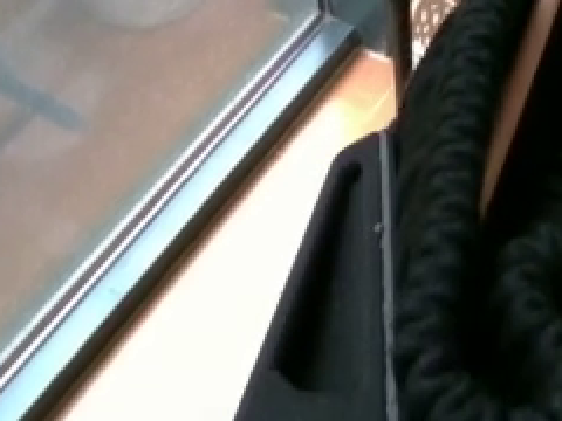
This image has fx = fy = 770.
Is it more than 300 cm from the camera to the point at (153,216)? Return JSON.
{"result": false}
What is the Euclidean distance between the point at (153,216) and the point at (90,305), in cm? Return JSON.
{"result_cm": 22}
what is distance of the point at (118,242) to the camera
Give it in cm. Return JSON.
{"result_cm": 157}
Checking: how far is the point at (186,307) from my camera right now, in cm? Return JSON.
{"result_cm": 150}
How far is the point at (118,242) located from the point at (186,307), in cm? Return JSON.
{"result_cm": 20}
Can you tell how far the point at (204,295) is from the camera, in cm? Return JSON.
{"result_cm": 151}
If I'm looking through this camera, how far away is the point at (195,347), in cm? Return JSON.
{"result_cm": 145}
